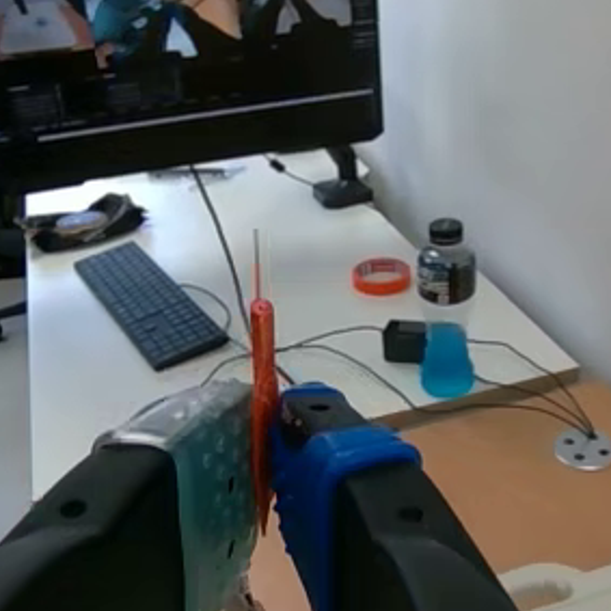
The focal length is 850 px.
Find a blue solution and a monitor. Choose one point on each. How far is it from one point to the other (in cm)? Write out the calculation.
Blue solution: at (450, 378), depth ≈ 106.7 cm
Monitor: at (180, 33), depth ≈ 123.0 cm
Gap in the image plane ≈ 63.1 cm
Depth gap = 123.0 - 106.7 = 16.3 cm
Total distance = √(gap in the image plane² + depth gap²) = √(63.1² + 16.3²) = 65.2 cm
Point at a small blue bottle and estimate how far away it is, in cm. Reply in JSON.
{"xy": [445, 262], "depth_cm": 96.1}
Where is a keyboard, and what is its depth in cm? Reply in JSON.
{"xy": [171, 331], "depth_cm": 122.4}
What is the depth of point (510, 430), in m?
1.010
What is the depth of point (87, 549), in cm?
8.3
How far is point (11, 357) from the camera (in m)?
2.602
